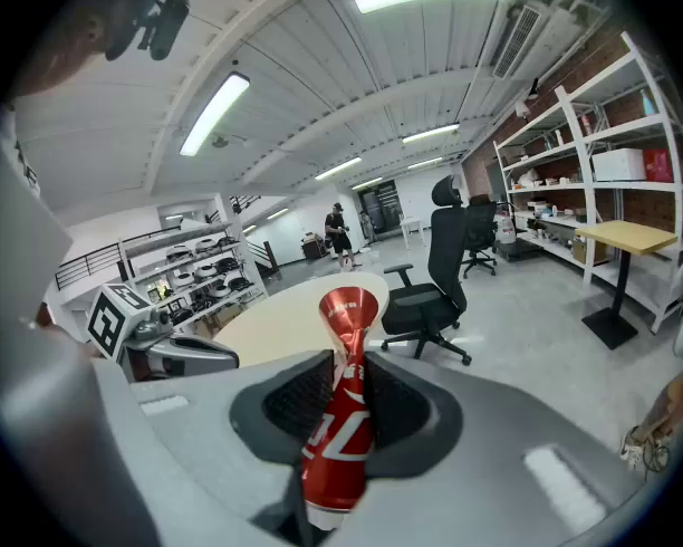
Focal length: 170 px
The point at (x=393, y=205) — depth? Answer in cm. Somewhere near 482.0 centimeters.
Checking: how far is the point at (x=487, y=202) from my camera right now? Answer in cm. About 172.3 centimeters.
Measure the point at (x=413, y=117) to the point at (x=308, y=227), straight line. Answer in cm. Roughly 383.7 centimeters in a straight line.
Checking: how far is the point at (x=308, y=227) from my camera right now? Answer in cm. Close to 493.3 centimeters.
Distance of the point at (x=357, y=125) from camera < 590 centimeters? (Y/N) Y
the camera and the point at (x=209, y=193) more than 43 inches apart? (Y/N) Y
